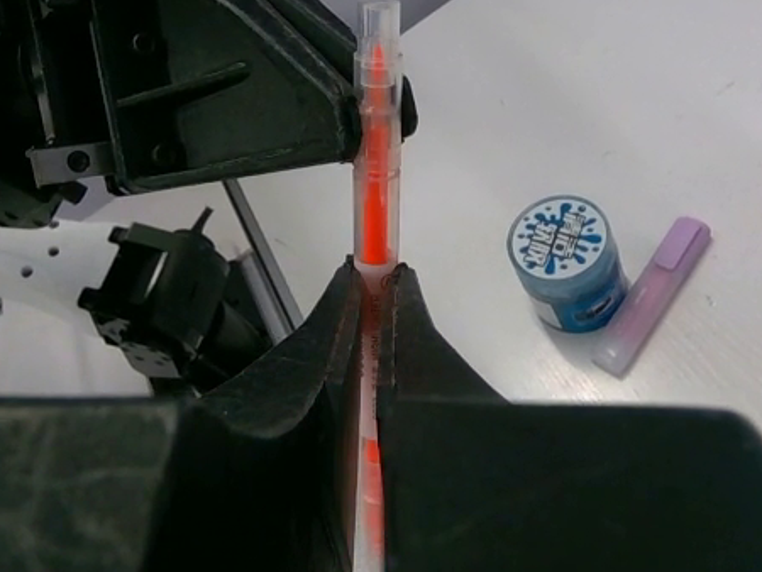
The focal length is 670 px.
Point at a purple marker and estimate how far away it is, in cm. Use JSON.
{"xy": [652, 291], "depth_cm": 42.4}
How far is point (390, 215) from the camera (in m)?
0.136
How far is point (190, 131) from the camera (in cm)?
17.3
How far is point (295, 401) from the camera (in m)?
0.077
